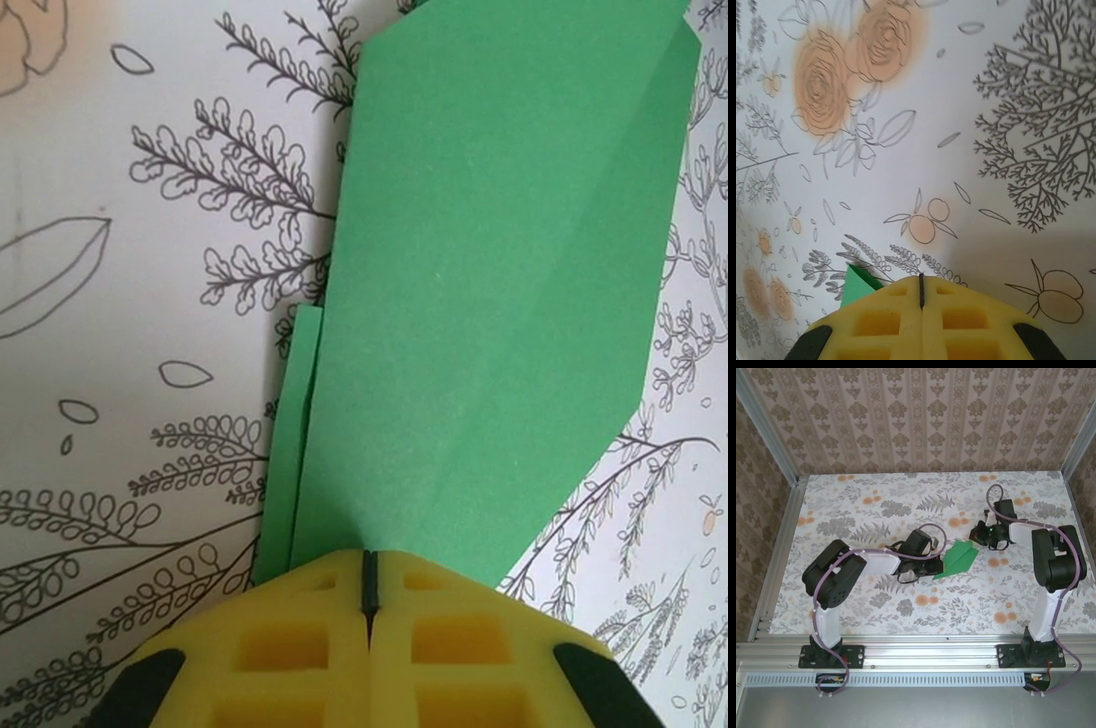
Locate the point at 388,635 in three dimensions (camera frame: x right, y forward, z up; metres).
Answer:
(0.003, 0.066, -0.030)

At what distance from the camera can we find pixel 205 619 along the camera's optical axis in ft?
0.229

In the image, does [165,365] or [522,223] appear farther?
[522,223]

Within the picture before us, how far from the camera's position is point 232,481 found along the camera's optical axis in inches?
3.16

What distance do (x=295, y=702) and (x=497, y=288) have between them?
70 mm

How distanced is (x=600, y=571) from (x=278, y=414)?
106 mm

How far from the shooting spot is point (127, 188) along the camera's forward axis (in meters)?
0.068

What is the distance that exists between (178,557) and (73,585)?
13 millimetres

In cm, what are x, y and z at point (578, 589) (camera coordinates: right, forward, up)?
(5.2, 14.2, -5.4)

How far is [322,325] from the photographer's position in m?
0.084

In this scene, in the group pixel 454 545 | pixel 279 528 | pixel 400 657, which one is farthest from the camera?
pixel 454 545

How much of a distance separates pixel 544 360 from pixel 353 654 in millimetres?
69

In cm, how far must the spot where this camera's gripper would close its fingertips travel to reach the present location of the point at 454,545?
2.0

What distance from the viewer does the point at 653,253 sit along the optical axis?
5.40 inches

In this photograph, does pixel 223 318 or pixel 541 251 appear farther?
pixel 541 251

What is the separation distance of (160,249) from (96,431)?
23 millimetres

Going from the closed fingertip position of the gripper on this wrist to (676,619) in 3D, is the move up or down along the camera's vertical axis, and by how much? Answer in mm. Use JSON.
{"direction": "down", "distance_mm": 44}

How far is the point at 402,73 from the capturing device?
84 millimetres

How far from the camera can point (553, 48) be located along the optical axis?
0.100 meters

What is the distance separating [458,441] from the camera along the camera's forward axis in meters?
0.101

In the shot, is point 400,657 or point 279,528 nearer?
point 400,657

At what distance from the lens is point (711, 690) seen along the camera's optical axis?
0.207 metres

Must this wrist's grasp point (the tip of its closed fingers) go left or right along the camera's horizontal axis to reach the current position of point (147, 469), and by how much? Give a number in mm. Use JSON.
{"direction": "left", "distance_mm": 27}

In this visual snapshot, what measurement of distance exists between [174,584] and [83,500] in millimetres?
17

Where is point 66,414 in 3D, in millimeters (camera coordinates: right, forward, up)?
(-34, 66, -6)

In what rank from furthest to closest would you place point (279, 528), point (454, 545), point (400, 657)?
point (454, 545) > point (279, 528) > point (400, 657)

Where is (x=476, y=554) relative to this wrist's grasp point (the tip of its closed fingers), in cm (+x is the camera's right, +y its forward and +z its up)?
(2.1, 1.8, -0.1)
